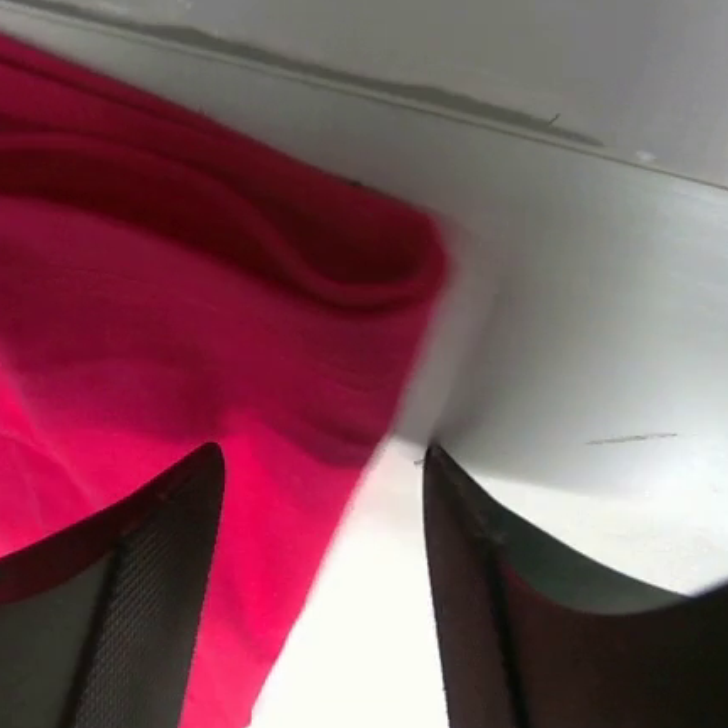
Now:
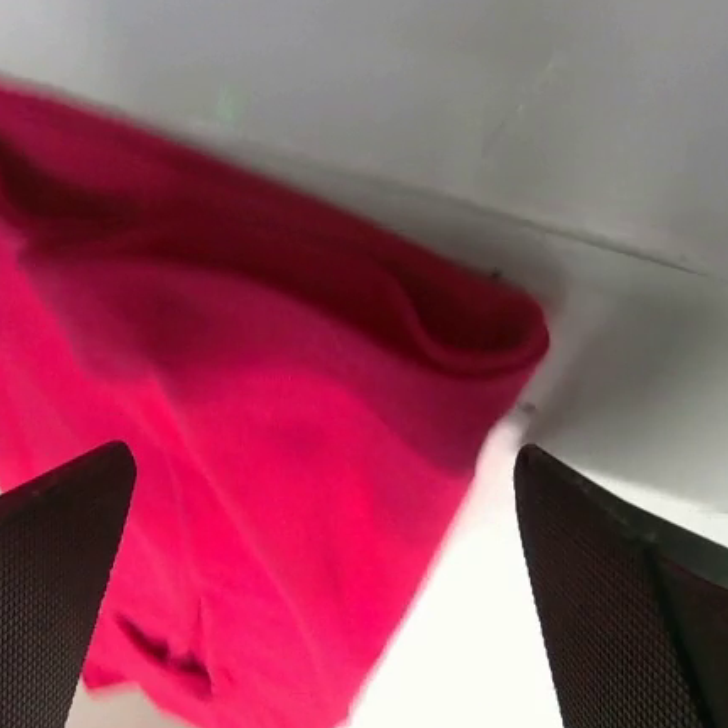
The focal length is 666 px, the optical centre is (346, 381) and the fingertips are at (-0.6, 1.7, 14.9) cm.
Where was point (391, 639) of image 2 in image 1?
[288, 636]
